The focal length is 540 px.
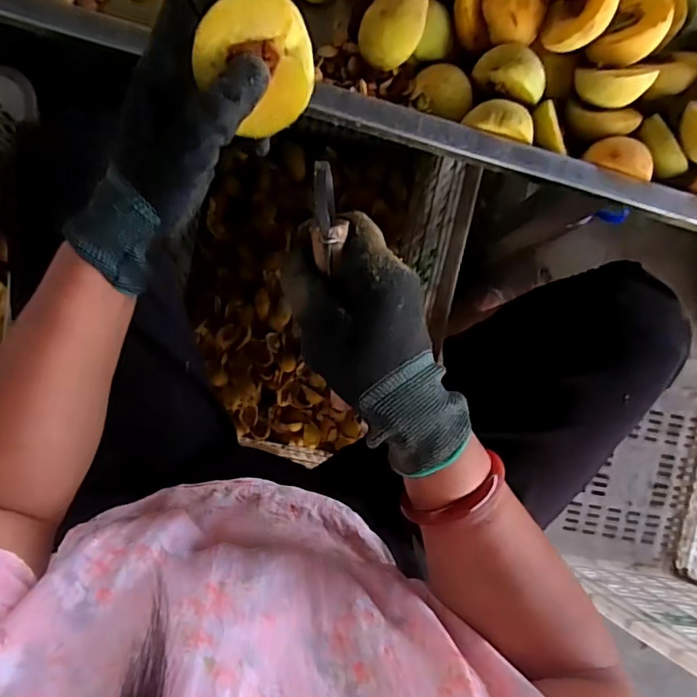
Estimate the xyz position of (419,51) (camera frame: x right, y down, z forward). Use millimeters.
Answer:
(53, -240, 501)

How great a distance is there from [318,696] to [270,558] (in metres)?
0.098

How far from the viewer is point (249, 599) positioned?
276 millimetres

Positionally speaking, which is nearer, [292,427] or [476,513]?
[476,513]

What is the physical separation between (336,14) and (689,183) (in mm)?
349

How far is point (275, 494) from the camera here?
1.376ft

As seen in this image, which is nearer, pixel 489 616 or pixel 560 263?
pixel 489 616

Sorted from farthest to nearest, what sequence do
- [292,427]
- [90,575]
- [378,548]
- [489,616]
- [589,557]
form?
1. [589,557]
2. [292,427]
3. [378,548]
4. [489,616]
5. [90,575]

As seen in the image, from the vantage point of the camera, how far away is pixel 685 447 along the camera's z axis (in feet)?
3.205

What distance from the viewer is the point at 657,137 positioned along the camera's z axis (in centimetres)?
51.0

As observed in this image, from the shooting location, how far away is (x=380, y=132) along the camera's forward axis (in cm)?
47.6

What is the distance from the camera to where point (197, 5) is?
0.932 ft

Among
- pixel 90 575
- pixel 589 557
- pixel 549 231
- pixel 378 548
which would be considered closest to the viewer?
pixel 90 575

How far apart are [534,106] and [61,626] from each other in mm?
513

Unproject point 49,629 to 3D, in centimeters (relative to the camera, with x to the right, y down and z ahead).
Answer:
(-13.7, 12.9, 21.5)

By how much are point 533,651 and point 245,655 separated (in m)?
0.171

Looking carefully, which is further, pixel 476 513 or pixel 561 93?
pixel 561 93

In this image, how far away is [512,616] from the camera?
31.2 cm

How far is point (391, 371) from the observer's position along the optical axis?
297mm

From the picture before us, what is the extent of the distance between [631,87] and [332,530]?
423 mm

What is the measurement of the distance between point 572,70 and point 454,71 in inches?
3.98

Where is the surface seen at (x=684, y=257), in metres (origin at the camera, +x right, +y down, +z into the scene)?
(0.524, -0.131, 0.973)

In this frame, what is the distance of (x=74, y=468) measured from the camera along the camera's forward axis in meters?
0.332
